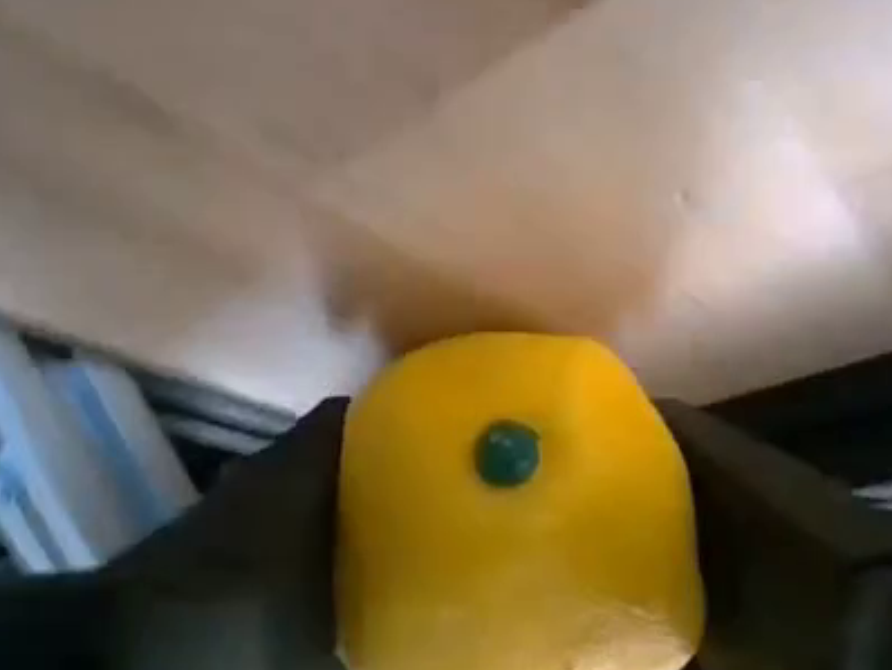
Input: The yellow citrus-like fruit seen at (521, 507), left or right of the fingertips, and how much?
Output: 0.003 m to the left
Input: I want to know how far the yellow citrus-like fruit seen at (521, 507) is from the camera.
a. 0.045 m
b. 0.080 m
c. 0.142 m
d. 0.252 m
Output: b
